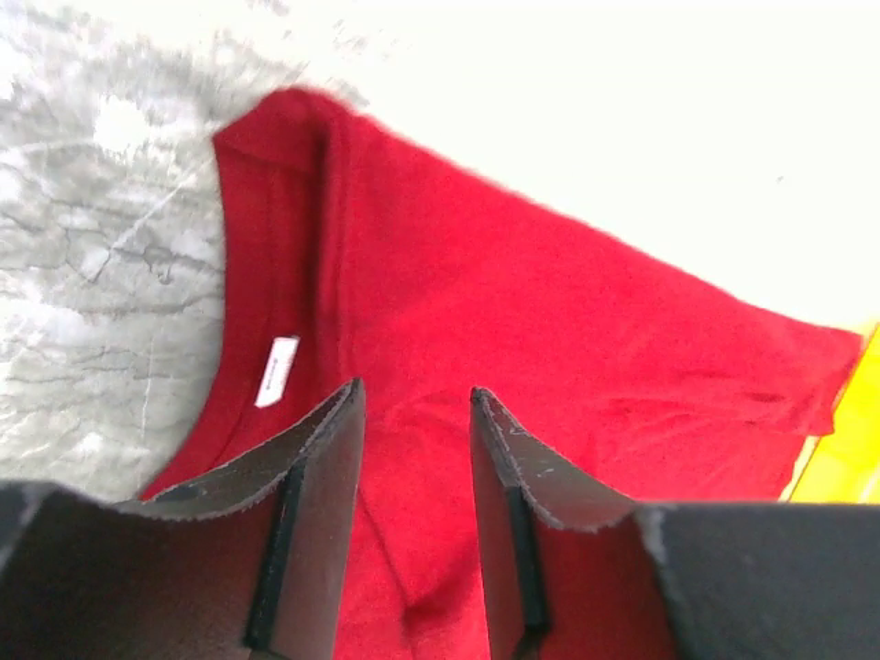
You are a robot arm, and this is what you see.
**quick one: gripper goes right, does it move toward the small white tag near <282, 354>?**
no

**Imagine someone sliding the red cloth near <426, 282> over to the small white tag near <282, 354>. Right or left, in the image?**
left

**Would going 20mm forward take the gripper's fingertips beyond the small white tag near <282, 354>?**
no

